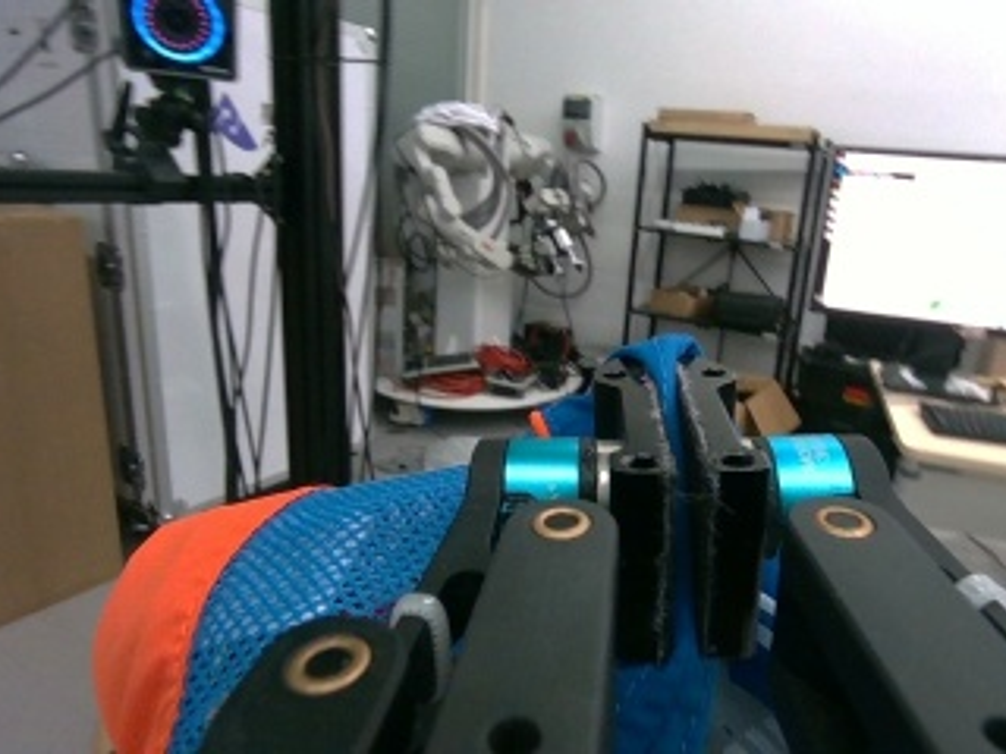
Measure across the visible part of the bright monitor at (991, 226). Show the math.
Physical span ≈ 34.7 cm
Edges: (980, 326), (1000, 158)
Apparent span = sqrt((1000 - 980)^2 + (326 - 158)^2) = 169 px
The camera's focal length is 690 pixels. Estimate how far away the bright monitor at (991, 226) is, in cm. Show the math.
Depth = focal length * physical span / apparent span = 690 * 34.7 / 169 = 141.7 cm
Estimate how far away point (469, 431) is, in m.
2.764
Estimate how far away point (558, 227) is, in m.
2.953
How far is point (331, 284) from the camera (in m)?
1.174
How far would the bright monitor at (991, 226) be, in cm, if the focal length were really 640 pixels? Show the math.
Depth = focal length * physical span / apparent span = 640 * 34.7 / 169 = 131.4 cm
